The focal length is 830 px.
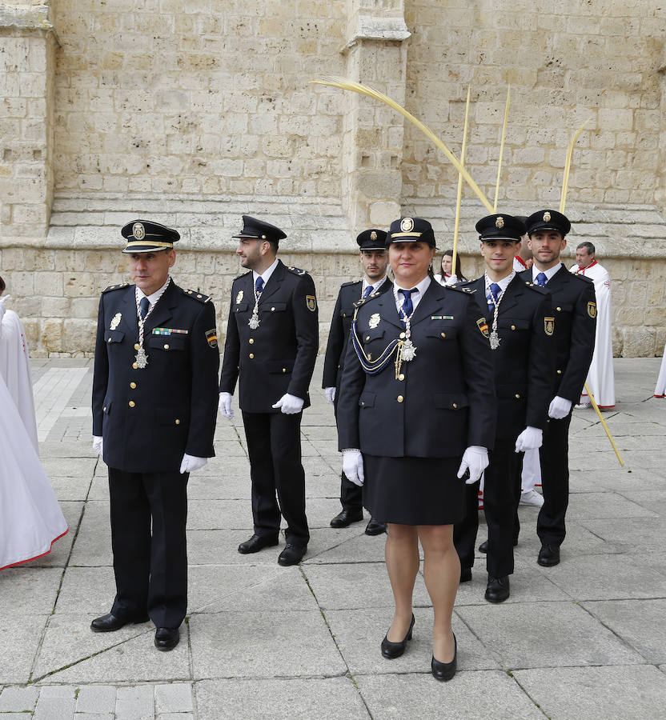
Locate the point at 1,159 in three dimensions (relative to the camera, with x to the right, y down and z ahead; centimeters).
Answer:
(-481, -291, 1209)

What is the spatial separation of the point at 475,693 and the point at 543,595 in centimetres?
120

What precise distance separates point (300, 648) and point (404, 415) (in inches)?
44.9

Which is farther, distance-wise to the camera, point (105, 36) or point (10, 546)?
point (105, 36)

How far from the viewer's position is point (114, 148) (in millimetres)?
13016

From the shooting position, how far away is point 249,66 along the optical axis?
1315cm

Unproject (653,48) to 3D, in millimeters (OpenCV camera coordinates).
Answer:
(5462, -5312, 14211)

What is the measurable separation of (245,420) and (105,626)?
1605 mm

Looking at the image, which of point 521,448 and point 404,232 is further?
point 521,448

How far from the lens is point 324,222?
13.3 metres

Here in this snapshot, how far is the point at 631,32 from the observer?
14078 mm

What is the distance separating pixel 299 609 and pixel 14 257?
385 inches

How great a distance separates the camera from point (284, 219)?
1324 cm

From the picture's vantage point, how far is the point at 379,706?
318 cm

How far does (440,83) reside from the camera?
13672mm

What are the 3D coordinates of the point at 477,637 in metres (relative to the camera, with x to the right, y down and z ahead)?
(0.66, 1.27, 3.82)

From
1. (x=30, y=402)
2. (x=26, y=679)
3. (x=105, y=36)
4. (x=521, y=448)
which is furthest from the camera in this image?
(x=105, y=36)

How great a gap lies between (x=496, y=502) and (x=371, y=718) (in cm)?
163

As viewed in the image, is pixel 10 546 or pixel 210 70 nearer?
pixel 10 546

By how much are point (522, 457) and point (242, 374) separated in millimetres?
1698

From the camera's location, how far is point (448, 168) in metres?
14.0

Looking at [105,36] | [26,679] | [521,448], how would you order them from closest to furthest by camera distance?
[26,679], [521,448], [105,36]

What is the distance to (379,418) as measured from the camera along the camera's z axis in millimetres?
3500
